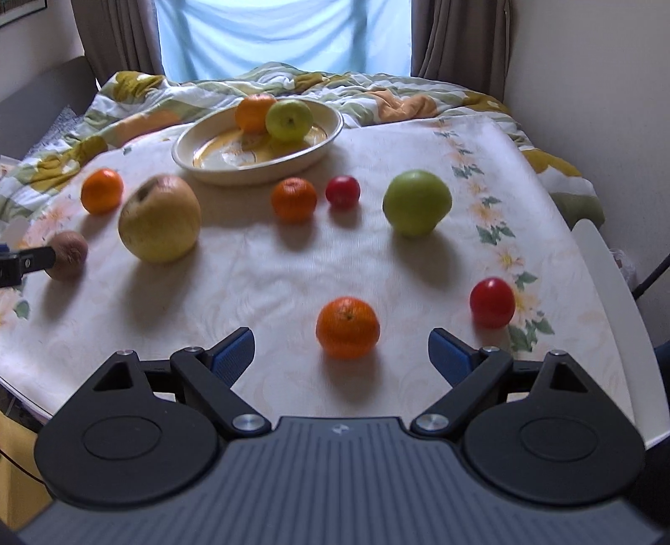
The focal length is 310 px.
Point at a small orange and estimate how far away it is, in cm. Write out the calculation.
Position in the image: (347, 326)
Edges: (315, 328), (380, 328)
Size in pixels = 380 − 315 = 65 px
Real size ≈ 3.5 cm
Depth = focal length × real size ÷ size in pixels = 310 × 3.5 ÷ 65 = 16.7 cm
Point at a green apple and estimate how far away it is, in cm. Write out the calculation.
Position in the image: (417, 201)
Edges: (391, 226), (439, 178)
Size in pixels = √((439 − 391)² + (226 − 178)²) = 68 px
Real size ≈ 5.1 cm
Depth = focal length × real size ÷ size in pixels = 310 × 5.1 ÷ 68 = 23.2 cm
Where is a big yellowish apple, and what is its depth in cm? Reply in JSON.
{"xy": [159, 218], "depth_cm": 19.3}
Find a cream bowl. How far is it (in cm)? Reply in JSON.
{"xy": [258, 176], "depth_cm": 27.2}
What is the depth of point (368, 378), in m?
0.17
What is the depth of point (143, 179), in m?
0.33
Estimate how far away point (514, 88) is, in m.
1.01
